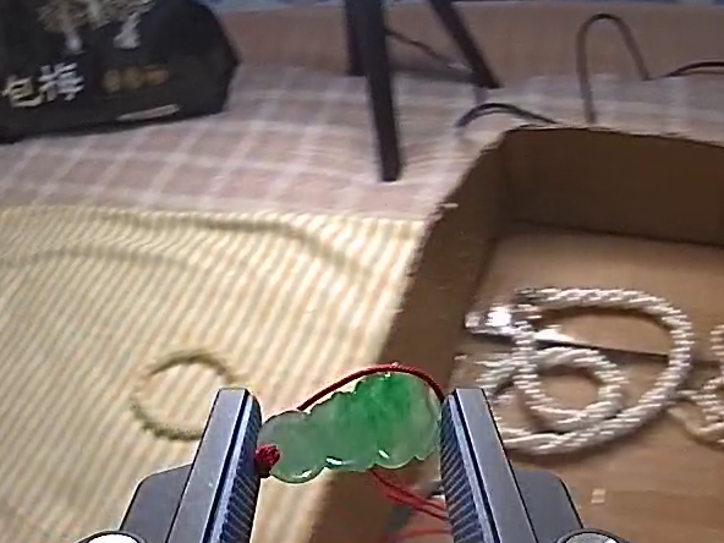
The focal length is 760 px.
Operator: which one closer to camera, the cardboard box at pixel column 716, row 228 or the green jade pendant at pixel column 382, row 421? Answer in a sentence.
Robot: It looks like the green jade pendant is nearer.
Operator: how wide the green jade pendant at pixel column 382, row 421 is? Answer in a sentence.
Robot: It's about 1.4 centimeters across.
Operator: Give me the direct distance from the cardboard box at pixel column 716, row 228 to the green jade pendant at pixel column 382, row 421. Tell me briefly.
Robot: About 29.4 centimeters.
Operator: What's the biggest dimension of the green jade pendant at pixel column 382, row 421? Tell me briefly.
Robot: Around 2.9 centimeters long.
